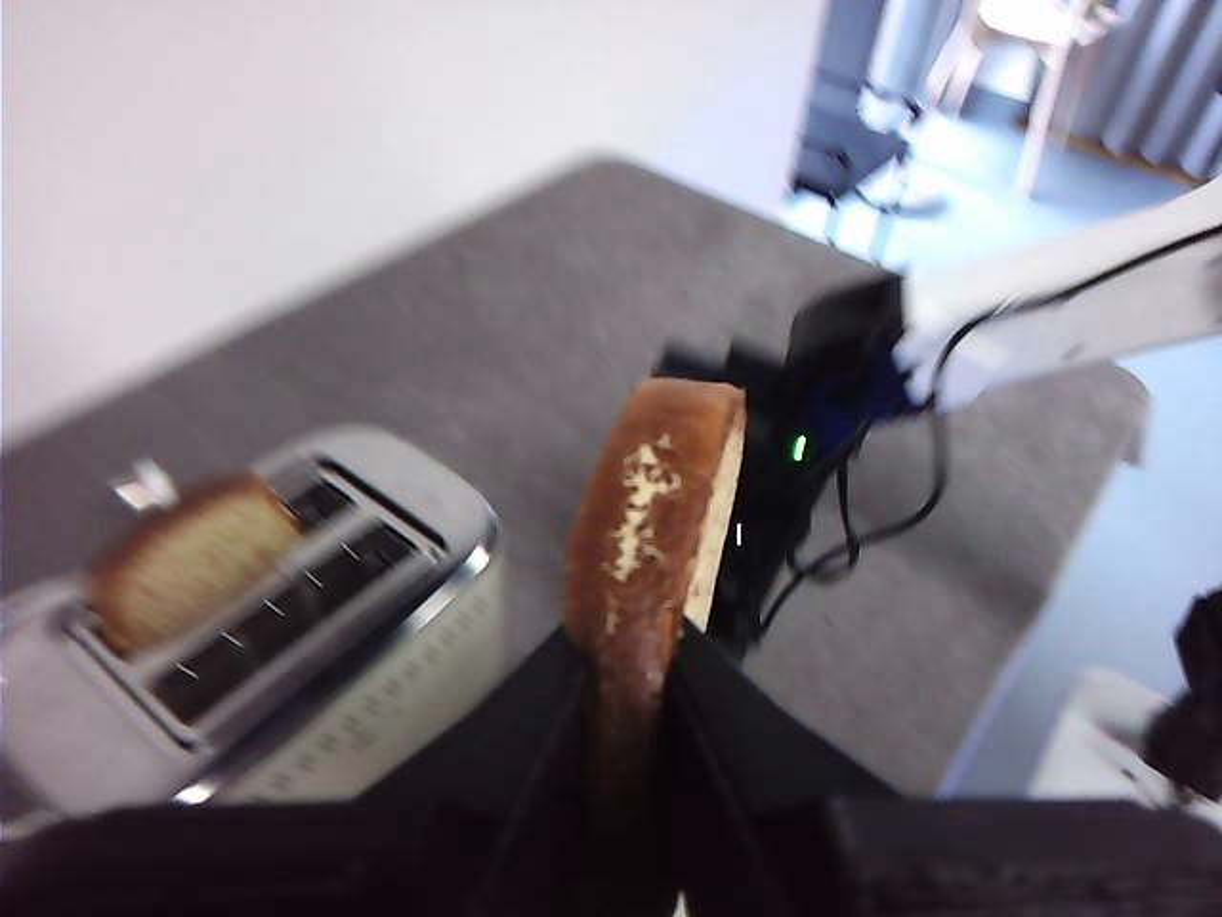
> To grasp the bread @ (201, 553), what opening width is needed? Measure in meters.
About 0.058 m, judging by the image.
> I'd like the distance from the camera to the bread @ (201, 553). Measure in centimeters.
45.0 cm or so.
